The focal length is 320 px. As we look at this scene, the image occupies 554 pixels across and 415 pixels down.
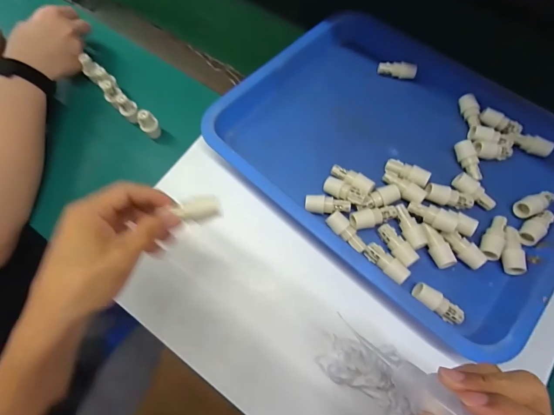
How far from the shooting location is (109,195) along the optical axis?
0.800ft

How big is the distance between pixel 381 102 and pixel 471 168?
0.160 metres

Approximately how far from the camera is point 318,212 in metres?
0.380

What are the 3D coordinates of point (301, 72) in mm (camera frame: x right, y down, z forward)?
(35, -196, 461)

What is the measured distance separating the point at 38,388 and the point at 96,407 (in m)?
0.927

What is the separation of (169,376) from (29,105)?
423mm

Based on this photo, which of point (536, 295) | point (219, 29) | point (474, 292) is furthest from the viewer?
point (219, 29)

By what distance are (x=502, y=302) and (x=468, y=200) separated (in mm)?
120

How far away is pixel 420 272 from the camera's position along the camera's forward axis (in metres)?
0.366

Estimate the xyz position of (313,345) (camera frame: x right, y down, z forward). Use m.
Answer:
(0.041, 0.153, 0.353)

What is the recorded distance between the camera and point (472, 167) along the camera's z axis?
15.82 inches

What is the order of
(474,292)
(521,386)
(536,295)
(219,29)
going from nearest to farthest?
1. (521,386)
2. (536,295)
3. (474,292)
4. (219,29)

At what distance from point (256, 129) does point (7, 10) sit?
1.841 ft

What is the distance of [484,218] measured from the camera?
1.280 ft

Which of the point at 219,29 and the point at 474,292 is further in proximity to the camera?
the point at 219,29

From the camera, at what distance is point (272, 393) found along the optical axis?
33.7cm

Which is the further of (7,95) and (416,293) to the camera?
(7,95)

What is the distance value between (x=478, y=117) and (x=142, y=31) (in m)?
0.539

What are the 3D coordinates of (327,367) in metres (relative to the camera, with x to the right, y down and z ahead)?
(0.052, 0.164, 0.325)

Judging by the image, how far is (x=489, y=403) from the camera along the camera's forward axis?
173 mm

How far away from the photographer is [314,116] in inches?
18.26

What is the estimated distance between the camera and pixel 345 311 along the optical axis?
36.3 centimetres

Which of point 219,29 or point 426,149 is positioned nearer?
point 426,149
